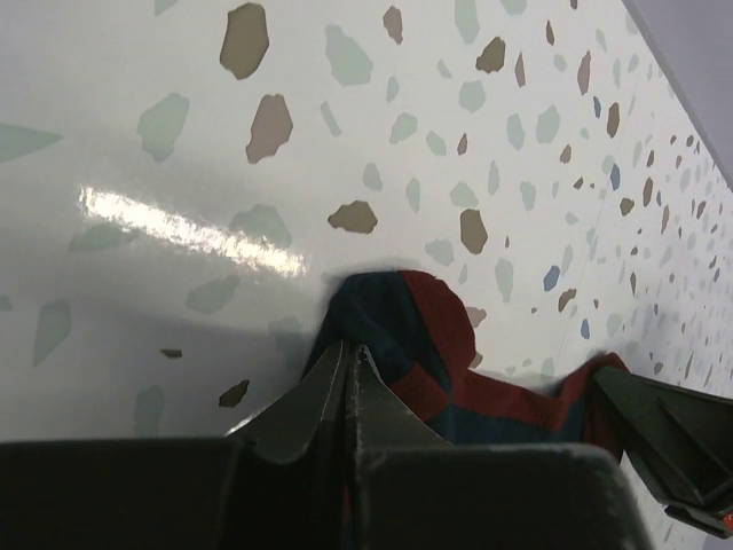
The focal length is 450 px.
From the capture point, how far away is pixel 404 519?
0.098ft

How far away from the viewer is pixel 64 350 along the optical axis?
104mm

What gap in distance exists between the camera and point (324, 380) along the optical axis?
106 millimetres

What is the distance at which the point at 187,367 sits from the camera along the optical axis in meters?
0.123

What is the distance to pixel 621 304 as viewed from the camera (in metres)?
0.293

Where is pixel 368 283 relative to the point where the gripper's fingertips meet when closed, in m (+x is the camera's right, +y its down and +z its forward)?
(0.006, -0.023, 0.005)

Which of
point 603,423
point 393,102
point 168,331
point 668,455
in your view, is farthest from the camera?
point 603,423

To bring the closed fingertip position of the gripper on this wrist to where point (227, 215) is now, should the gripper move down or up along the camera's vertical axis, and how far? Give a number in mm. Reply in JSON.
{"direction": "up", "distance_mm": 42}

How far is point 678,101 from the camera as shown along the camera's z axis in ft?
0.988

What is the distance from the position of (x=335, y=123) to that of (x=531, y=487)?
0.128 m

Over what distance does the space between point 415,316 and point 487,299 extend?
0.054m

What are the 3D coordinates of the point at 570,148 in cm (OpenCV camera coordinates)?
(10.0, -6.6, 22.6)

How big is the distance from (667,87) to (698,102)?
0.193 ft

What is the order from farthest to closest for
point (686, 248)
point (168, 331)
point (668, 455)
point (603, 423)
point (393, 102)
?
point (686, 248) > point (603, 423) > point (668, 455) > point (393, 102) > point (168, 331)

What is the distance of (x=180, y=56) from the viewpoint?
110 mm

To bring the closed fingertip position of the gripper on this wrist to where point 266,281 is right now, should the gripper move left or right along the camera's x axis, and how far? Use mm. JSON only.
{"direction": "left", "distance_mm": 24}

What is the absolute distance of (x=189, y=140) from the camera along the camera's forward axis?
114 mm

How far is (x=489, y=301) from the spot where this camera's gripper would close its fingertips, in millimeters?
83

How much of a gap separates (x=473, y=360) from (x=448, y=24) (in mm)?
131

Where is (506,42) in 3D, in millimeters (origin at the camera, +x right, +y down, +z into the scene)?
(55, -98, 184)

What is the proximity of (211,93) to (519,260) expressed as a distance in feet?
0.503

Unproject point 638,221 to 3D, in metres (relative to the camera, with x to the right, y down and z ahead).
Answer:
(0.173, -0.037, 0.290)

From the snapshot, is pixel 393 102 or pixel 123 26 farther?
pixel 393 102

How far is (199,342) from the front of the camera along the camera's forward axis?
0.407 feet

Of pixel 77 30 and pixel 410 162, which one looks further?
pixel 410 162

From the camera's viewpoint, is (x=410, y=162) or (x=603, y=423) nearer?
(x=410, y=162)

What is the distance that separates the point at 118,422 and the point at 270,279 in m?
0.055
